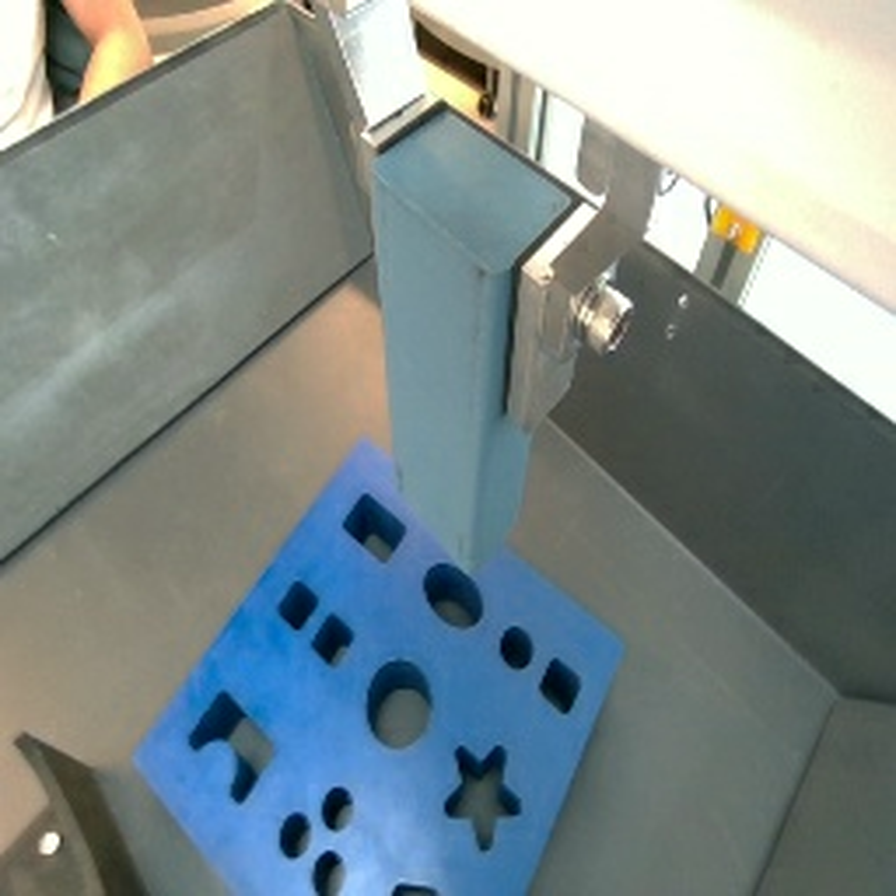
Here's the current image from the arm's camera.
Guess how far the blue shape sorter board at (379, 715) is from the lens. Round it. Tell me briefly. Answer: It's 0.39 m away.
